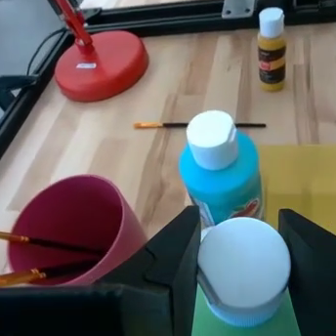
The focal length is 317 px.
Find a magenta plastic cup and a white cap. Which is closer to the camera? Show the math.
Magenta plastic cup: pixel (75, 230), depth ≈ 23.6 cm
White cap: pixel (243, 270), depth ≈ 8.8 cm
Comparison: 8.8 < 23.6
Closer to the camera: white cap
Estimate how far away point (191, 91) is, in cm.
44.1
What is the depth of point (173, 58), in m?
0.494
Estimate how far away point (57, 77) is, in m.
0.474
